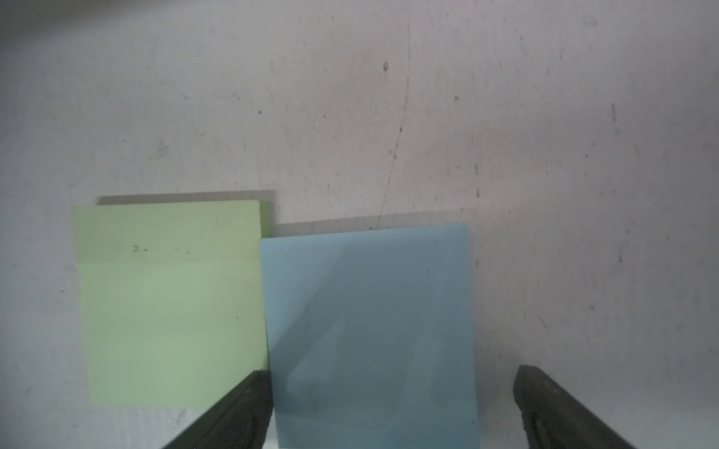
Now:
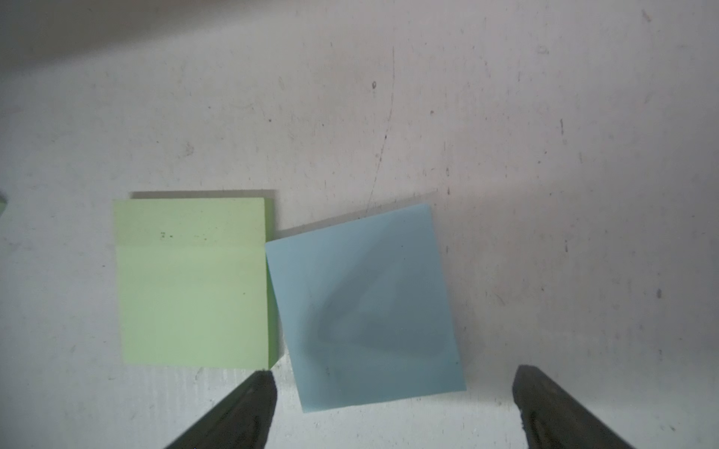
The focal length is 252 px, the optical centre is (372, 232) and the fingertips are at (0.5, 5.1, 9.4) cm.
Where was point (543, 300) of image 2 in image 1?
[593, 321]
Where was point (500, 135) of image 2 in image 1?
[540, 124]
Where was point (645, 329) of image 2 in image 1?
[713, 354]
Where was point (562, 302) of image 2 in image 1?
[616, 323]
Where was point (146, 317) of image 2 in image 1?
[117, 350]
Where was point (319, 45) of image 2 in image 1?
[317, 19]
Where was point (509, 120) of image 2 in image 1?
[550, 106]
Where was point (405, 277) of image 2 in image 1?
[429, 299]
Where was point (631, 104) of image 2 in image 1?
[697, 84]
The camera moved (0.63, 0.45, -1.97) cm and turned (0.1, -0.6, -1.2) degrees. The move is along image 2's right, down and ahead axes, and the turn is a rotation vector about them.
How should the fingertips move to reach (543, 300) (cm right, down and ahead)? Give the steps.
In image 1: (593, 321)
Lens distortion: small
Corrected for the turn = (593, 321) rotated by (-0.1, 0.6, 1.2) degrees = (596, 327)
Parallax in x = 596 − 543 = 53 px
Pixels from centre = 596 − 372 = 224 px
Depth = (focal length × move right − pixels from centre × move ahead) / parallax = (252 × 0.63 − 224 × (-1.97)) / 53 = (158.76 − (-441.28)) / 53 = 600.04 / 53 = 11.3 cm
Right of the camera ≈ 7.7 cm
Down from the camera ≈ 2.9 cm
Offset = (right, down, depth) − fingertips = (7.7, 2.9, 11.3) − (0.5, 5.1, 9.4) = (7.2, -2.2, 1.9) cm
Would closing now pinch that exact spot? no
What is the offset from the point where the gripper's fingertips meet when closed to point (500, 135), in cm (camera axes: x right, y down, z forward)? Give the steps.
In image 1: (540, 124)
Lens distortion: small
Corrected for the turn = (540, 124) rotated by (-0.1, 0.6, 1.2) degrees = (546, 127)
Parallax in x = 546 − 500 = 46 px
Pixels from centre = 546 − 372 = 174 px
Depth = (focal length × move right − pixels from centre × move ahead) / parallax = (252 × 0.63 − 174 × (-1.97)) / 46 = (158.76 − (-342.78)) / 46 = 501.54 / 46 = 10.9 cm
Right of the camera ≈ 5.5 cm
Down from the camera ≈ -3.9 cm
Offset = (right, down, depth) − fingertips = (5.5, -3.9, 10.9) − (0.5, 5.1, 9.4) = (5.0, -9.0, 1.5) cm
Would closing now pinch that exact spot? no
